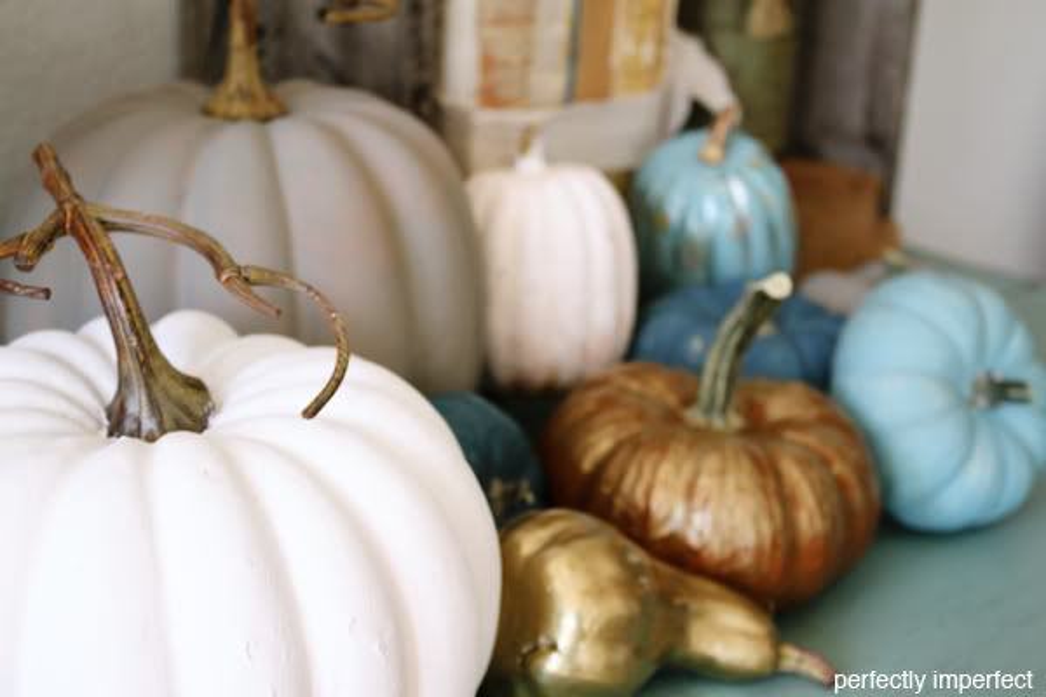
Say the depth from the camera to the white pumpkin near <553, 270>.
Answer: 59.7 centimetres, roughly.
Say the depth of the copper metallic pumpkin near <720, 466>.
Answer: 49.9 centimetres, roughly.
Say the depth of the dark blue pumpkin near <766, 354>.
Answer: 59.7 centimetres, roughly.
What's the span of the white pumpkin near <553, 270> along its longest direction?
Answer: 9.3 centimetres, roughly.
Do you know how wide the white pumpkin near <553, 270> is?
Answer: Around 5.5 centimetres, I'd say.
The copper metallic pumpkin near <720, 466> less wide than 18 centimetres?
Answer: Yes
